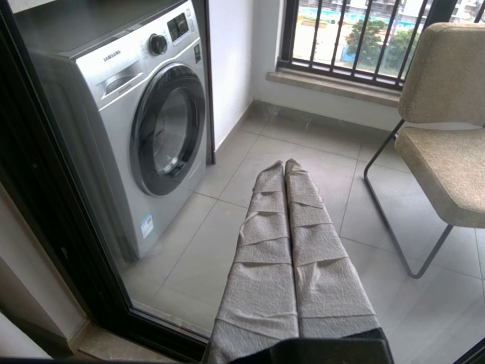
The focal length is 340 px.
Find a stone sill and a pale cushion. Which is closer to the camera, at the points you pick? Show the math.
Stone sill: at (334, 86), depth: about 187.9 cm
Pale cushion: at (476, 58), depth: about 128.3 cm
Comparison: 128.3 < 187.9
Closer: pale cushion
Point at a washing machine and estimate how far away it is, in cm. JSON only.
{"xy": [117, 53], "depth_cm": 87.0}
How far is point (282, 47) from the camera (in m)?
1.928
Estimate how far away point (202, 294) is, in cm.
123.6
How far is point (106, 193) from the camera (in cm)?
99.6
